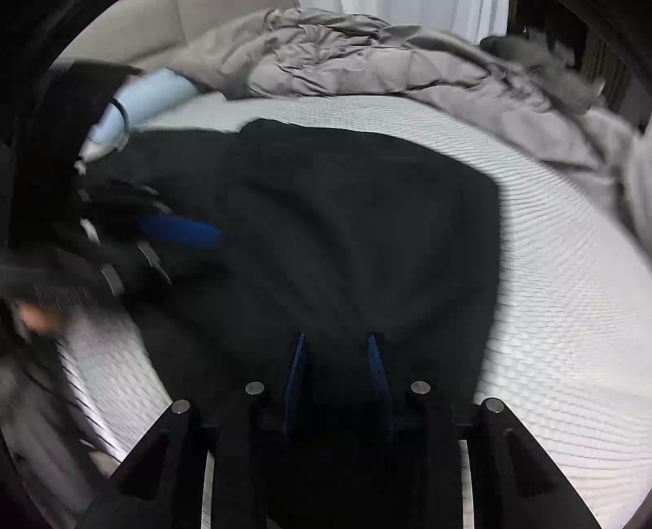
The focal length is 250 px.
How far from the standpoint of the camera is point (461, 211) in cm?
17.9

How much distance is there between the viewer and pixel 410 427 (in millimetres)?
64

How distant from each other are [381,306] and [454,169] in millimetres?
175

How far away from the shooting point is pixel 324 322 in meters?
0.132

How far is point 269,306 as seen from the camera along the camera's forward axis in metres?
0.139

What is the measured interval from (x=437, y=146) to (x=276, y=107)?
0.301m

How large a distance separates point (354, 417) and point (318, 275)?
81mm

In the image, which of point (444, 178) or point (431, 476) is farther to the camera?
point (444, 178)

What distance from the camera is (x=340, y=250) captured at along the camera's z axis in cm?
15.3

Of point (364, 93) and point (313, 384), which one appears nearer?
point (313, 384)

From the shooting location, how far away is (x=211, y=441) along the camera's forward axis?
0.207ft

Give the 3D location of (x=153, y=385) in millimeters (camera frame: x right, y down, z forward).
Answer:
(-103, 63, 106)

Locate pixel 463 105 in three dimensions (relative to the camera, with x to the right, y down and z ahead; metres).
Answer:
(0.255, -0.336, 0.369)

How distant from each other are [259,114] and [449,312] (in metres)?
0.423

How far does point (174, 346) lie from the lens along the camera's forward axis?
122mm

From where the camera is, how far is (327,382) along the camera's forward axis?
0.114 metres

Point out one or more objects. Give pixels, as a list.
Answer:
- bed [367,57]
- pants [346,228]

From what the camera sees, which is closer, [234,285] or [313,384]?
[313,384]
